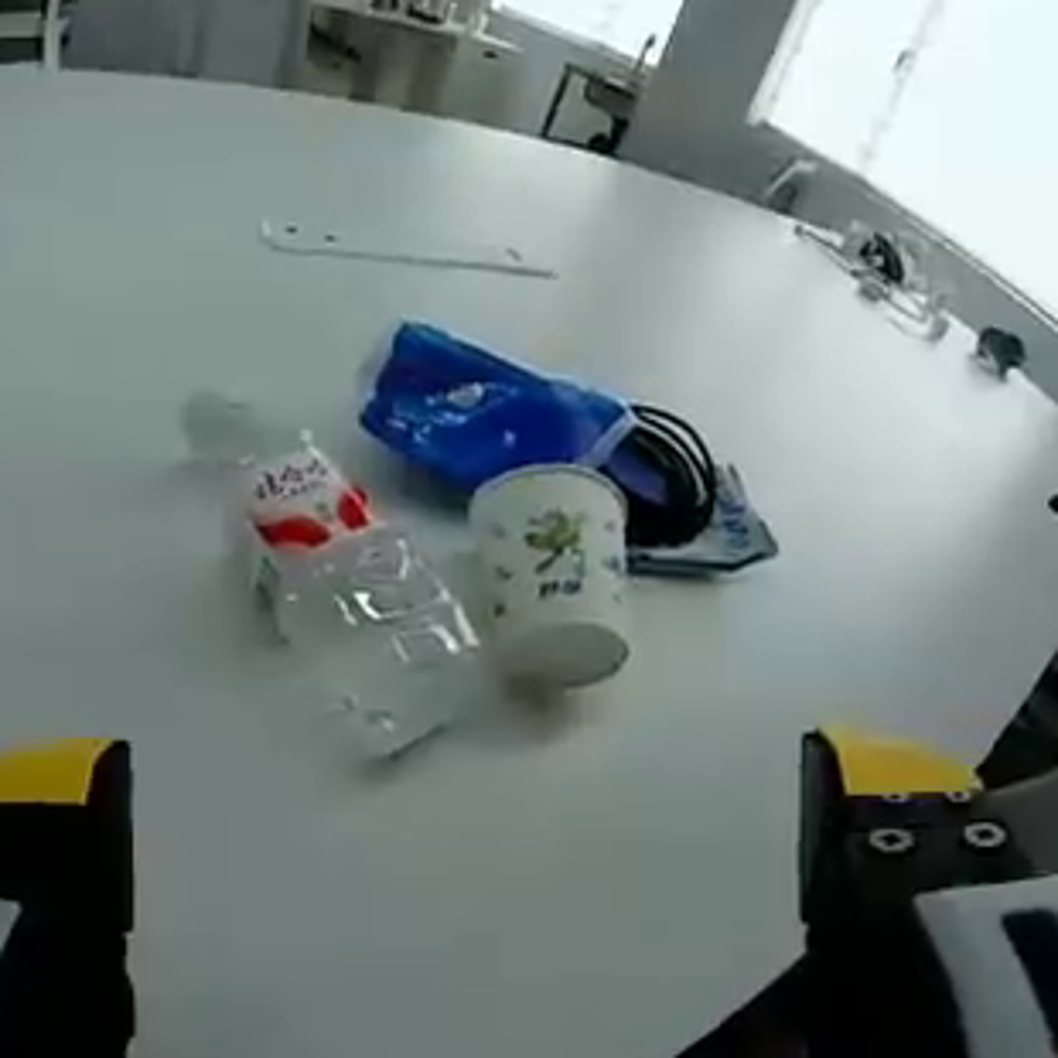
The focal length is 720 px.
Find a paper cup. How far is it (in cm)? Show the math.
Location: (551, 520)
Edges: (545, 465), (556, 683)
Size in the image = √((556 − 545)² + (683 − 465)²) = 218 px
Real size ≈ 9.5 cm
Depth = focal length × real size ÷ size in the image = 720 × 9.5 ÷ 218 = 31.4 cm
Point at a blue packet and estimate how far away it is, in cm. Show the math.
Location: (472, 418)
Edges: (373, 378), (595, 466)
Size in the image = √((595 − 373)² + (466 − 378)²) = 239 px
Real size ≈ 12.2 cm
Depth = focal length × real size ÷ size in the image = 720 × 12.2 ÷ 239 = 36.8 cm
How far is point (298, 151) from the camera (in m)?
0.78
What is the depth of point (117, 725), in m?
0.22
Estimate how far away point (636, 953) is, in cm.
20.4
